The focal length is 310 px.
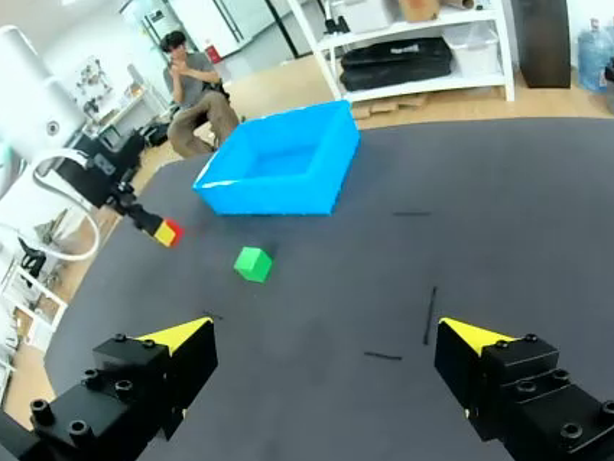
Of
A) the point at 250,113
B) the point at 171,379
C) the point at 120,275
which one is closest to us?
the point at 171,379

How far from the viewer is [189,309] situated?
399 mm

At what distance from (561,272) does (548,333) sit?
0.062m

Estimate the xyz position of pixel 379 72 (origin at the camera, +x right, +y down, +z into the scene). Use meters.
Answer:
(0.426, -0.964, 1.659)

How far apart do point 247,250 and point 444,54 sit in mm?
1744

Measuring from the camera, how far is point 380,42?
1728 millimetres

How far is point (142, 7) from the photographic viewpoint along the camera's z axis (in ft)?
10.144

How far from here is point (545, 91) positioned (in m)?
1.278

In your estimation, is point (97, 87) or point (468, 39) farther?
point (97, 87)

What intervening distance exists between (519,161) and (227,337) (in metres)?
0.413

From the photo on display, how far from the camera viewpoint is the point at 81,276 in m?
2.472

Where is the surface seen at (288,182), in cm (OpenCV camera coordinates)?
(-2.3, -5.6, 35.9)

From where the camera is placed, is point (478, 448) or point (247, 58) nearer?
point (478, 448)

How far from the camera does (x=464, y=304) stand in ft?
0.796

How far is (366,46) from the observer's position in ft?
5.795

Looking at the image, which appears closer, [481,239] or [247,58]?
[481,239]

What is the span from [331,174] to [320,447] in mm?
310

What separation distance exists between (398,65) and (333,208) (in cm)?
162.0

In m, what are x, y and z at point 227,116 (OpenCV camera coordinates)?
(-0.610, -0.847, 2.138)

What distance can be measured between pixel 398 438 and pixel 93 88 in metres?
5.303

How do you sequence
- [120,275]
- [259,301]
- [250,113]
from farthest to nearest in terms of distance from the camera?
[250,113] → [120,275] → [259,301]

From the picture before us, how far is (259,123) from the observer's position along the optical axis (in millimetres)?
510

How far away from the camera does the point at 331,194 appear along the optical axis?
1.273ft
